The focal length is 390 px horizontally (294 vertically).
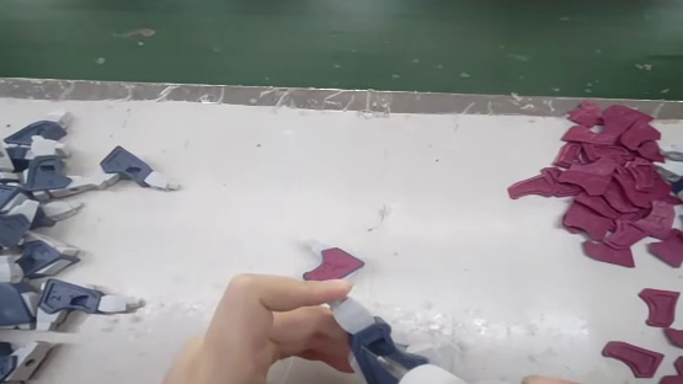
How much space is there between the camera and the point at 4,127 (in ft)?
1.042

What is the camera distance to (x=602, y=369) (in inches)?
8.89

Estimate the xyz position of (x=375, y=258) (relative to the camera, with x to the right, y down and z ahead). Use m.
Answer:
(0.023, 0.063, 0.264)

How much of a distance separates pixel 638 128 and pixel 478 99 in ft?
0.406

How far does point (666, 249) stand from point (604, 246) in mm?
44

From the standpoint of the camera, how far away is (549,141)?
32.8 centimetres

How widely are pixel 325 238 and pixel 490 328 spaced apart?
0.134 m

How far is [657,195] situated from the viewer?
29.4 centimetres

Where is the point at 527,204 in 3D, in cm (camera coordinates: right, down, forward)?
(13.6, 1.4, 29.4)

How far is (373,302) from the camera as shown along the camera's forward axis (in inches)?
9.71

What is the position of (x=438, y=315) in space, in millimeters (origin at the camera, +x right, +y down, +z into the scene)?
(64, 109, 244)

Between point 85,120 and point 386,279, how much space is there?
29.9 cm

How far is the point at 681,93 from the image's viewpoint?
0.374 m

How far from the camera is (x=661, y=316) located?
249mm

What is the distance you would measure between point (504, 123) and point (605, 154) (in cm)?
8.0

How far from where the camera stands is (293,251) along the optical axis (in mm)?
266

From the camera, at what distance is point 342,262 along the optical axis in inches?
9.53
